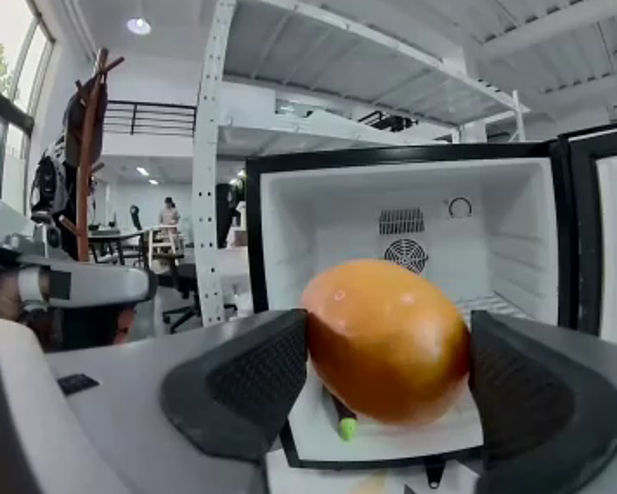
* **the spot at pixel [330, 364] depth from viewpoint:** 4.2 inches
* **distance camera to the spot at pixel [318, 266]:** 21.1 inches
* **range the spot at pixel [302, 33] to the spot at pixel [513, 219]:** 37.9 inches
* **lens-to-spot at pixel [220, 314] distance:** 27.1 inches
